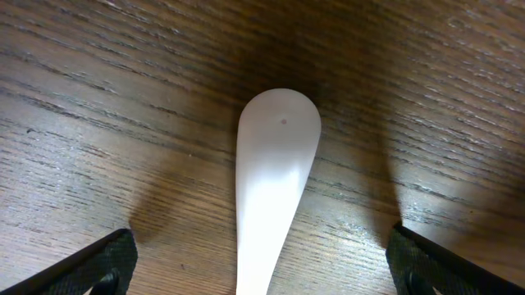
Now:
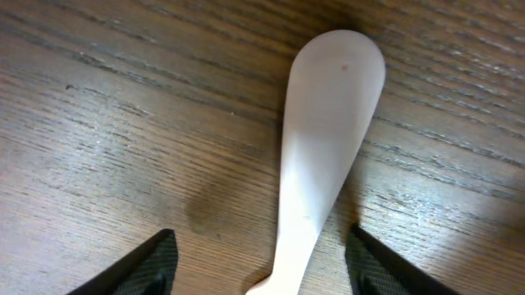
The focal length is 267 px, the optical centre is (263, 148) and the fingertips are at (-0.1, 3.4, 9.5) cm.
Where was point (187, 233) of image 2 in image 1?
[151, 264]
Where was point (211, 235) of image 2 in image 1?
[175, 266]
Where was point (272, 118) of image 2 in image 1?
[227, 159]
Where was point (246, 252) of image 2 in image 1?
[209, 281]
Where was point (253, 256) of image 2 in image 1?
[217, 284]
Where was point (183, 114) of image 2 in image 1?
[144, 155]
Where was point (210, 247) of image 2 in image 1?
[174, 277]
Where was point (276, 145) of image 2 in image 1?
[231, 182]
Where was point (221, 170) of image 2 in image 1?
[182, 205]
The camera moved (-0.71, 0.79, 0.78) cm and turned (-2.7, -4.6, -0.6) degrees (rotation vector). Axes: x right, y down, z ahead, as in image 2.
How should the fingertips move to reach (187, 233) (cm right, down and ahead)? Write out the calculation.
Match in image 1: (151, 264)
Lens distortion: small
With the camera's turn undone = (151, 264) rotated by (2.7, 4.6, 0.6) degrees = (176, 245)
Parallax in y = 245 - 233 = 12 px
Pixels from centre = 245 - 148 = 97 px
Depth = (focal length * move down - pixels from centre * move ahead) / parallax = (267 * 0.79 - 97 * 0.78) / 12 = (210.93 - 75.66) / 12 = 135.27 / 12 = 11.3 cm
Right of the camera = (x - centre x) * depth / focal length = (187 - 263) * 11.3 / 267 = -3.2 cm
Down from the camera = (y - centre y) * depth / focal length = (233 - 148) * 11.3 / 267 = 3.6 cm
Offset = (right, down, depth) - fingertips = (-3.2, 3.6, 11.3) - (-0.1, 3.4, 9.5) = (-3.1, 0.2, 1.8) cm
Would the fingertips close on that exact spot? maybe
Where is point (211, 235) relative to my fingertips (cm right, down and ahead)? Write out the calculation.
Match in image 1: (175, 266)
Lens distortion: small
With the camera's turn undone = (175, 266) rotated by (2.7, 4.6, 0.6) degrees = (199, 248)
Parallax in y = 248 - 235 = 13 px
Pixels from centre = 248 - 148 = 100 px
Depth = (focal length * move down - pixels from centre * move ahead) / parallax = (267 * 0.79 - 100 * 0.78) / 13 = (210.93 - 78) / 13 = 132.93 / 13 = 10.2 cm
Right of the camera = (x - centre x) * depth / focal length = (211 - 263) * 10.2 / 267 = -2.0 cm
Down from the camera = (y - centre y) * depth / focal length = (235 - 148) * 10.2 / 267 = 3.3 cm
Offset = (right, down, depth) - fingertips = (-2.0, 3.3, 10.2) - (-0.1, 3.4, 9.5) = (-1.9, -0.1, 0.7) cm
Would the fingertips close on that exact spot? maybe
